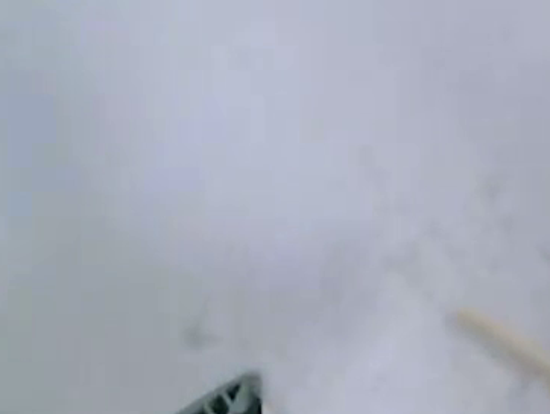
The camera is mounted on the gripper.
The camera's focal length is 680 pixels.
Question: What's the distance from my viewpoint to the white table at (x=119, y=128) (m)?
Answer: 0.227

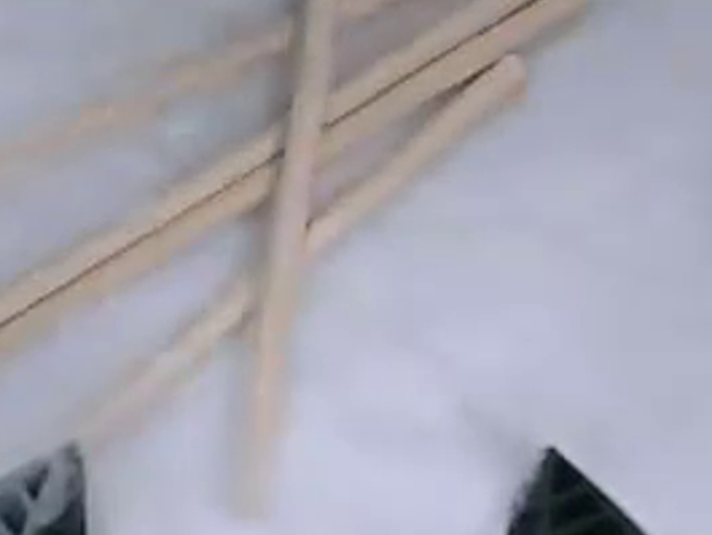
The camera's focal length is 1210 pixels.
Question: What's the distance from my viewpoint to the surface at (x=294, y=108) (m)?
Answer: 0.224

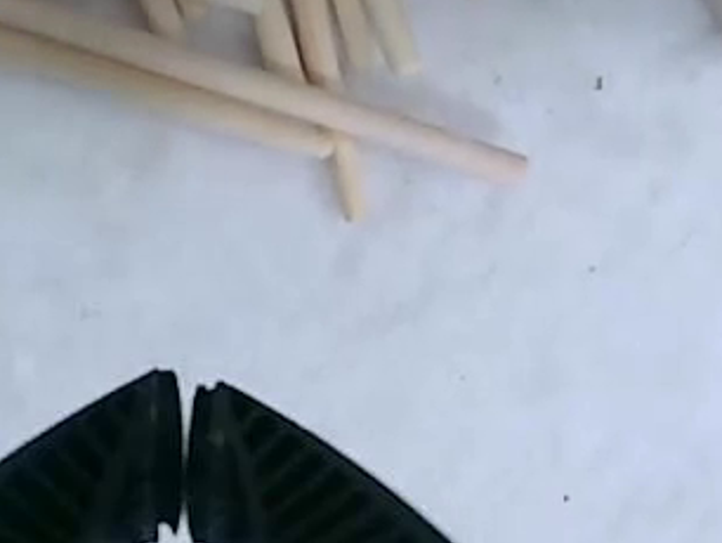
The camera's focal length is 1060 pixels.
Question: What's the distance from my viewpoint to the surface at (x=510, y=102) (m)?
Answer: 0.184

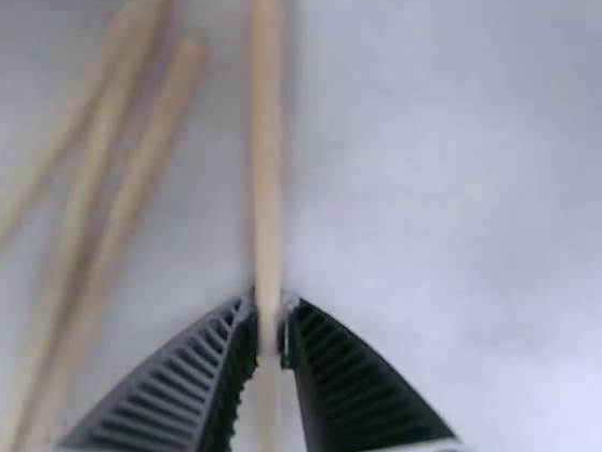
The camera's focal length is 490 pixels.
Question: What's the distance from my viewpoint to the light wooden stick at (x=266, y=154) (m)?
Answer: 0.113

